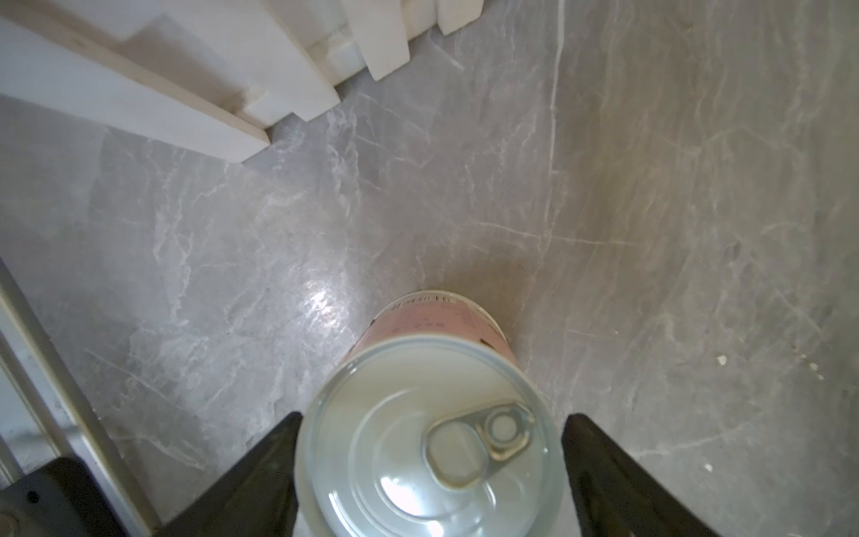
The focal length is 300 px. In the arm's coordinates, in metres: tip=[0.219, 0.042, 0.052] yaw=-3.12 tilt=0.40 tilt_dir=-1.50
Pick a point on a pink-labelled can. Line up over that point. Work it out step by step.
Pink-labelled can: at (432, 445)
Where the gripper would land: (431, 430)
Gap right in the picture ~ 0.000 m
Gap up in the picture ~ 0.002 m
Picture right, in the arm's axes = (cos(yaw), sin(yaw)) = (cos(-3.12), sin(-3.12)) = (-1.000, -0.022)
Picture up, in the arm's axes = (-sin(yaw), cos(yaw)) = (0.022, -1.000)
Move = gap right * picture right + gap up * picture up = 0.000 * (-1.000, -0.022) + 0.002 * (0.022, -1.000) = (0.000, -0.002) m
New position = tip + move = (0.219, 0.042) + (0.000, -0.002) = (0.219, 0.040) m
Length of the move = sqrt(0.000**2 + (-0.002)**2) = 0.002 m
Lined up already (within 0.02 m)? 0.002 < 0.02, so yes
